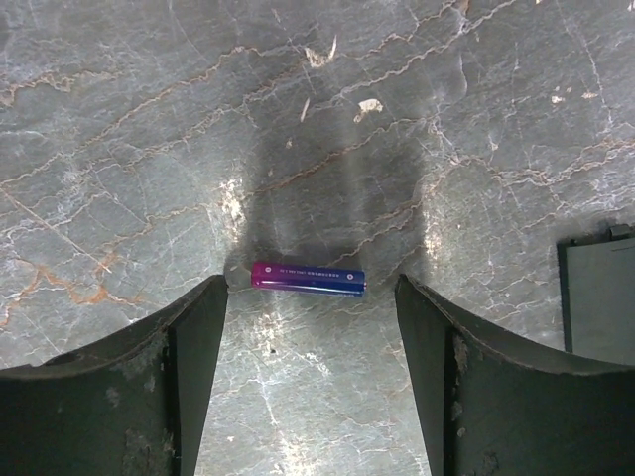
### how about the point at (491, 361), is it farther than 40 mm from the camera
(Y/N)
Y

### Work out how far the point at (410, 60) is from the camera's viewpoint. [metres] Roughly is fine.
0.13 m

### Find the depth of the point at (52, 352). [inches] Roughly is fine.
7 in

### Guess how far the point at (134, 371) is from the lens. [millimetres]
72 mm

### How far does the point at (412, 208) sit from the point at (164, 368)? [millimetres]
101 mm

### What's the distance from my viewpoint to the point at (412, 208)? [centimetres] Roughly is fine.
15 cm

